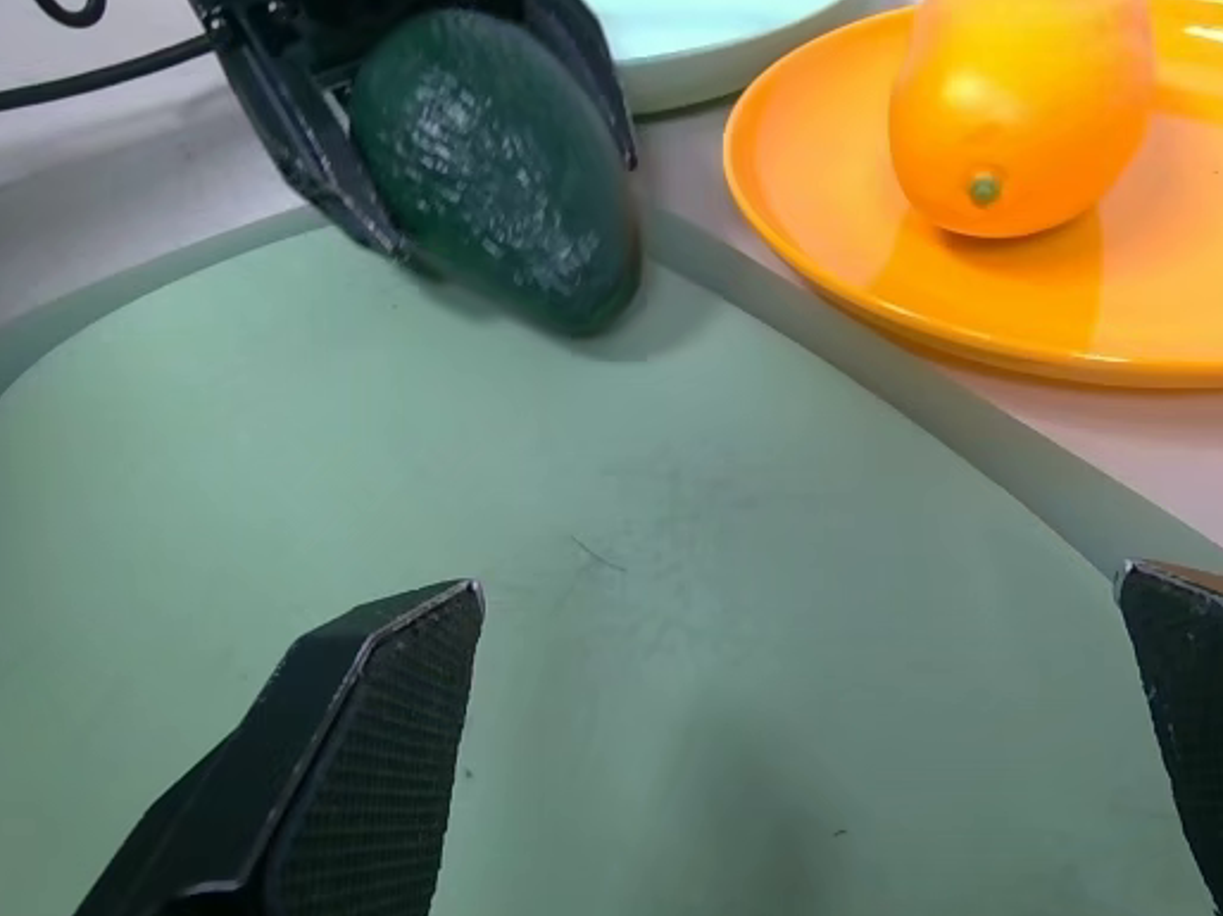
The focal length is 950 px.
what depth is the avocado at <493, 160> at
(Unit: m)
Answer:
0.205 m
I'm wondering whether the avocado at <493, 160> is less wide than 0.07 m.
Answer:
yes
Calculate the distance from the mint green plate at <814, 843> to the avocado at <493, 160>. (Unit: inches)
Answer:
6.2 in
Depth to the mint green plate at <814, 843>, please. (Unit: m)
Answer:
0.138 m
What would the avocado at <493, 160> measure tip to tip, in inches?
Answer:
3.3 in
